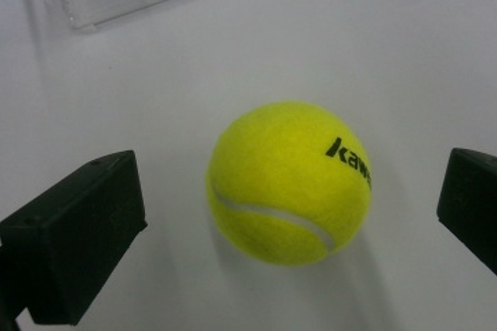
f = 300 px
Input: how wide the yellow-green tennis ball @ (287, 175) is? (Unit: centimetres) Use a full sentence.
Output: The yellow-green tennis ball @ (287, 175) measures 6 centimetres across.
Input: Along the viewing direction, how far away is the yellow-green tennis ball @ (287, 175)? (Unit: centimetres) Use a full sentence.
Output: From where the picture was taken, the yellow-green tennis ball @ (287, 175) is about 9 centimetres away.
